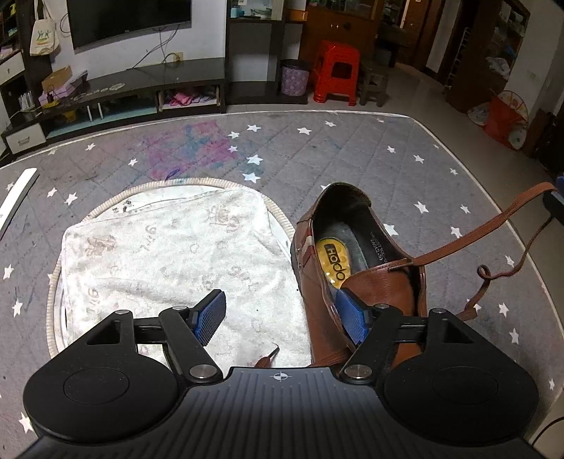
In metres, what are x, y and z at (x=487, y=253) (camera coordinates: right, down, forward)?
(0.319, 0.033, 0.314)

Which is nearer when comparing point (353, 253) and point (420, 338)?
point (420, 338)

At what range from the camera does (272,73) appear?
1843 mm

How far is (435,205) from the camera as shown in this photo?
0.362 m

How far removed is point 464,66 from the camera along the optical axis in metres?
2.299

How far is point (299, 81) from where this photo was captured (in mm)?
1745

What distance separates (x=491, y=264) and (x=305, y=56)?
85.64 inches

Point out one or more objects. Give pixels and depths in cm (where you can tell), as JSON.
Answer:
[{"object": "brown leather shoe", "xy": [381, 293], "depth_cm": 17.0}, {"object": "brown lace", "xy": [476, 232]}, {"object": "red stool", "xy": [337, 70], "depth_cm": 179.9}, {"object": "white towel", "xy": [169, 254], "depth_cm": 26.5}, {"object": "grey rug", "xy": [317, 151], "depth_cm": 40.4}, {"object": "round mat", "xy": [102, 208], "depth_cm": 29.0}]

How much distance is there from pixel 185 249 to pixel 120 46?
222.5 centimetres

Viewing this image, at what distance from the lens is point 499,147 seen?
2256 millimetres

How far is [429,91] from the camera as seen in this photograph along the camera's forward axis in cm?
292.5

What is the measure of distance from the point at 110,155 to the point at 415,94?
3408 millimetres

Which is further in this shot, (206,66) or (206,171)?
(206,66)

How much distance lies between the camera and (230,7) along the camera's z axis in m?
1.208

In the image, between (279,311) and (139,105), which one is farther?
(139,105)

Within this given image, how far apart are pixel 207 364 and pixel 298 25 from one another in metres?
2.278

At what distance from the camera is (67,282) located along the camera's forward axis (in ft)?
0.725

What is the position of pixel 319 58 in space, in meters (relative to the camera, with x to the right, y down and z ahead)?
(0.318, -1.413, 1.795)
